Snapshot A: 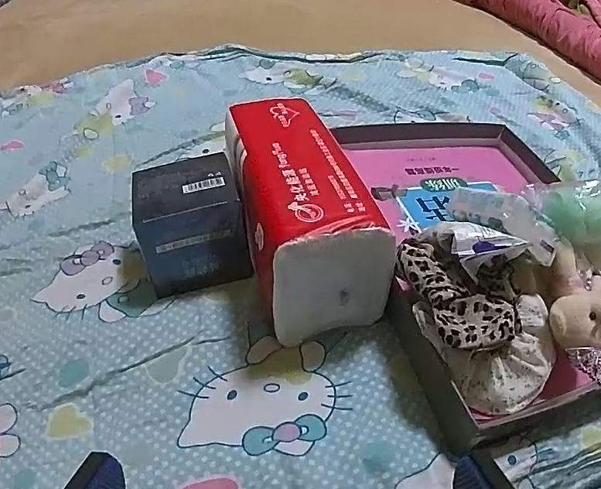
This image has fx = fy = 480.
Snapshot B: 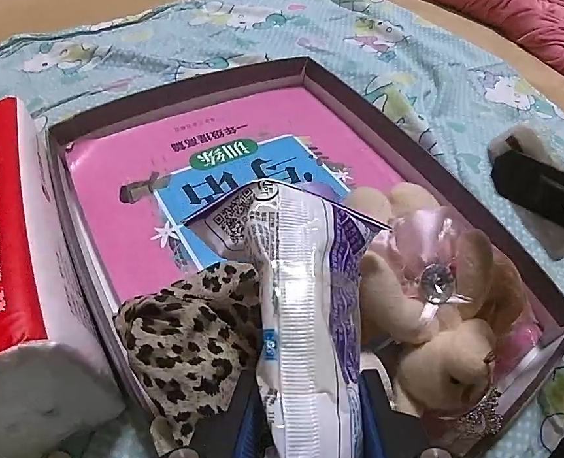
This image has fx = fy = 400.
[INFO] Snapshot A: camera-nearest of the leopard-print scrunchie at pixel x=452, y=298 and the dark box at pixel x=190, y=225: The leopard-print scrunchie.
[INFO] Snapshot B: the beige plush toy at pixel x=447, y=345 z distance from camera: 141 millimeters.
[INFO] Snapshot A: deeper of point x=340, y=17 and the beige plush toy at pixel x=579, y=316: Point x=340, y=17.
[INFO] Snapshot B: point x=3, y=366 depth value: 102 millimeters.
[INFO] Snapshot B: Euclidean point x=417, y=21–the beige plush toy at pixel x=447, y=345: 499 millimeters.
